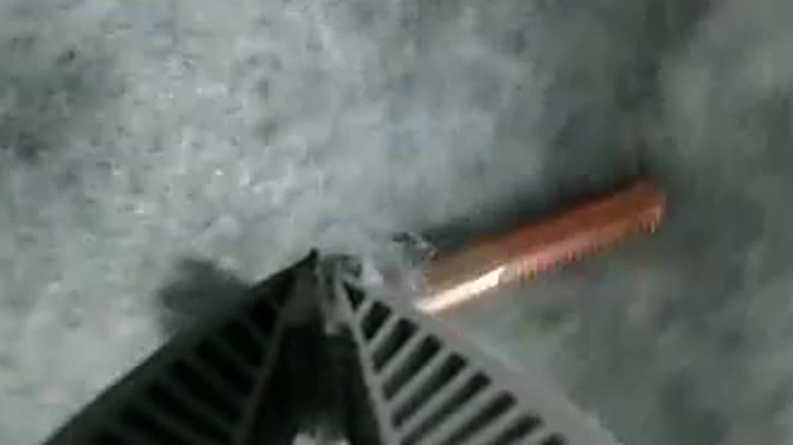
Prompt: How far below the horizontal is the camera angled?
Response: Approx. 78 degrees.

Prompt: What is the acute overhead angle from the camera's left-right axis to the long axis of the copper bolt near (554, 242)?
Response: Approx. 18 degrees.

